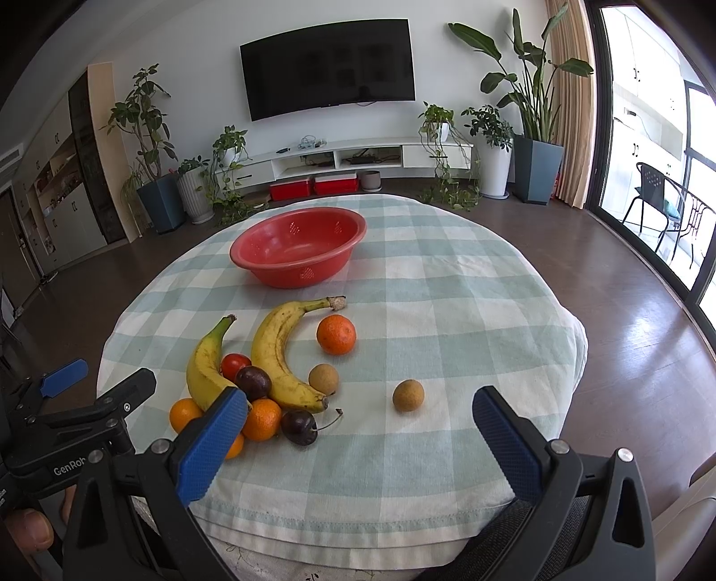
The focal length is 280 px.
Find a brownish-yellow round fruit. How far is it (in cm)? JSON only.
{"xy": [408, 396], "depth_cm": 20.6}
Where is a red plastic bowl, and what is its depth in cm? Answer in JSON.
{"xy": [296, 249], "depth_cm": 44.2}
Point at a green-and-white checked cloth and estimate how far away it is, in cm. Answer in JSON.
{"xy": [448, 309], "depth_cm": 30.2}
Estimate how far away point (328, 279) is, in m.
0.372
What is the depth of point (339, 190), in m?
2.066
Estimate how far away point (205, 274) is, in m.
0.420
